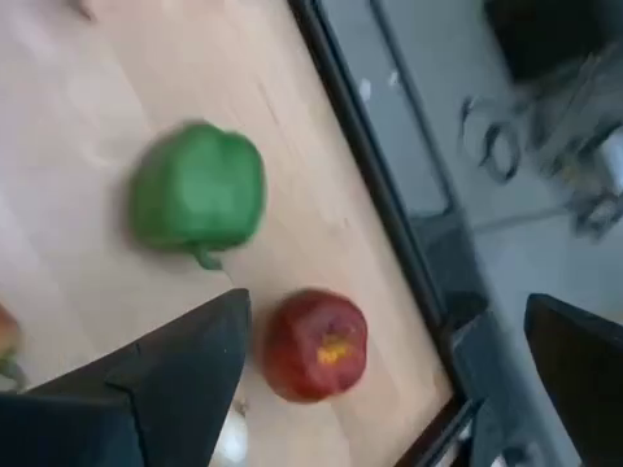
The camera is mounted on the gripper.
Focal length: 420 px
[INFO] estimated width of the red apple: 7cm.
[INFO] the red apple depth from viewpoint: 26cm.
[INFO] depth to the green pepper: 23cm.
